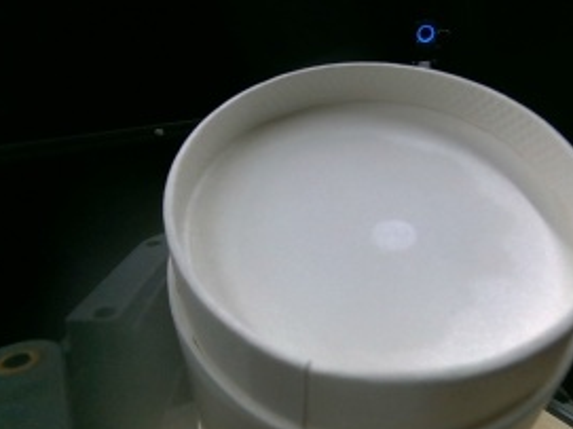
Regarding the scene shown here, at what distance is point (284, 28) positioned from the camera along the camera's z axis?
1.324 m

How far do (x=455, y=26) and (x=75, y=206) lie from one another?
1.230 metres

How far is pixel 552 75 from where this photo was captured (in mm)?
1199

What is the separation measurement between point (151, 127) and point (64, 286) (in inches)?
18.79

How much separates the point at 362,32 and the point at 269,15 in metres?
0.304

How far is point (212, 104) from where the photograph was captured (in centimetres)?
129.1

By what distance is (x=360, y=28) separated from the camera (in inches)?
55.51

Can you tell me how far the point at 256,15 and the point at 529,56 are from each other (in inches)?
29.94

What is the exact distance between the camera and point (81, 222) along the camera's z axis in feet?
4.012

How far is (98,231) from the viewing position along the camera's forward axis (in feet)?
4.076

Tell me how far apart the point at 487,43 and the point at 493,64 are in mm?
66

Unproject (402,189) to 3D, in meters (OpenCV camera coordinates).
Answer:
(0.022, -0.005, 0.087)

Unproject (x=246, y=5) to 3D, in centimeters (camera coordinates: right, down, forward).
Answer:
(-10.7, -56.9, 127.2)

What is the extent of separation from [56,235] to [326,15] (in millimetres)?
965

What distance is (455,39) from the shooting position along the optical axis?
4.694ft

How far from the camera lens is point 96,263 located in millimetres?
1258

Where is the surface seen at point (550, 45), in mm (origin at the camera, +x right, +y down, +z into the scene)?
(704, -451, 1185)

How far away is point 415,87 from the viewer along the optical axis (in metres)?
0.097
